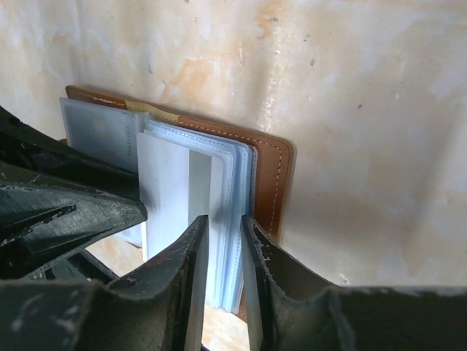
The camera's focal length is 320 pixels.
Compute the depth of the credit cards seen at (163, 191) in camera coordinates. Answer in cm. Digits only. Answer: 16.8
